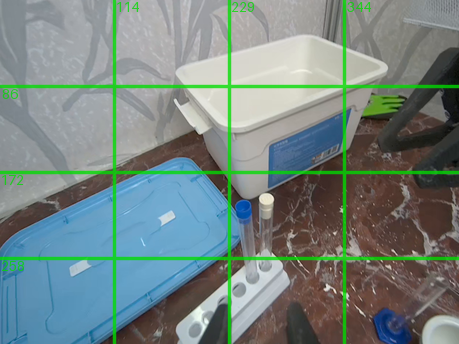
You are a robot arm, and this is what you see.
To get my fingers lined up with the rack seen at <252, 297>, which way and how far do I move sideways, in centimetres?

left: 0.6

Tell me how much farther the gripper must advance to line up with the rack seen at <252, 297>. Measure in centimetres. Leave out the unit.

14.1

